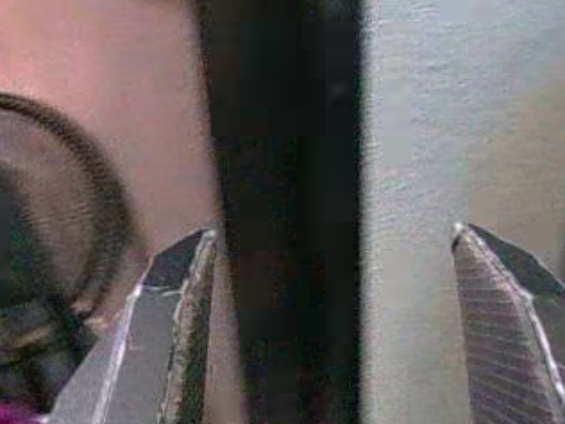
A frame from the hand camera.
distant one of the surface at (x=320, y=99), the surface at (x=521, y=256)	The surface at (x=320, y=99).
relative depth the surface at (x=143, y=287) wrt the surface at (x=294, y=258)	-38.9 centimetres.
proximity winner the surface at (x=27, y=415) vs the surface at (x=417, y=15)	The surface at (x=27, y=415).
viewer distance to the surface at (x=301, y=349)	51.9 centimetres.
